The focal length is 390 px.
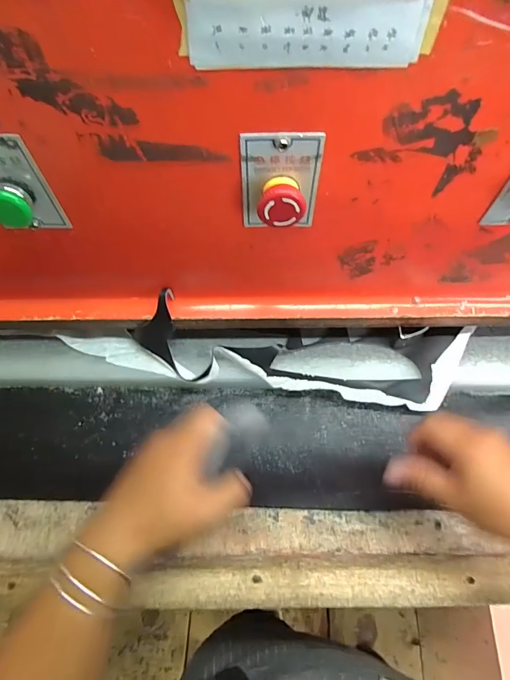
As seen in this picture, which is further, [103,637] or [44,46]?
[103,637]

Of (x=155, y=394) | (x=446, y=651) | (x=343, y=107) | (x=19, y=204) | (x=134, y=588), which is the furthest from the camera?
(x=446, y=651)

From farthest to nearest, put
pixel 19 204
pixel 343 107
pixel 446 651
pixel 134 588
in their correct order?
pixel 446 651 → pixel 134 588 → pixel 19 204 → pixel 343 107

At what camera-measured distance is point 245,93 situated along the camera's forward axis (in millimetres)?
249

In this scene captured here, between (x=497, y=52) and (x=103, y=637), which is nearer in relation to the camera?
(x=497, y=52)

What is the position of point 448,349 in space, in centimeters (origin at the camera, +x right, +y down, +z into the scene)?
(24.5, 1.2, 49.8)

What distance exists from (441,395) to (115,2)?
1.556ft

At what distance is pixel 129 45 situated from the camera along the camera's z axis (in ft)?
0.735

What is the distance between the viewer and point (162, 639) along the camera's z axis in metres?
1.058

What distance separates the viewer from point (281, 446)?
0.476 meters

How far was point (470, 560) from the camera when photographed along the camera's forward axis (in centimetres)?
38.6

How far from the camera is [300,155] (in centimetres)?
28.9

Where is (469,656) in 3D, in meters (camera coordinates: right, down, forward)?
(0.584, 0.862, 1.069)

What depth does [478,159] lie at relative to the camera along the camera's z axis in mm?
296

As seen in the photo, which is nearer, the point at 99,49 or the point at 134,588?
the point at 99,49

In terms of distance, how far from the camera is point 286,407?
50.1 centimetres

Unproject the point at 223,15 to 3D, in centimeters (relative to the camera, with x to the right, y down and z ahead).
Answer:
(-1.7, -17.4, 21.1)

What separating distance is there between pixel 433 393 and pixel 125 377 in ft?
1.263

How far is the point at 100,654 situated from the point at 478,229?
1.513 ft

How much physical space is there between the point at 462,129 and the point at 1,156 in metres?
0.330

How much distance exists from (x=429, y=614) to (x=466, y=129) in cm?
129.1

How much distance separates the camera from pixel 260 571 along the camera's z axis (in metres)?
0.375

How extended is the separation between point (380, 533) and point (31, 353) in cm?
46.3
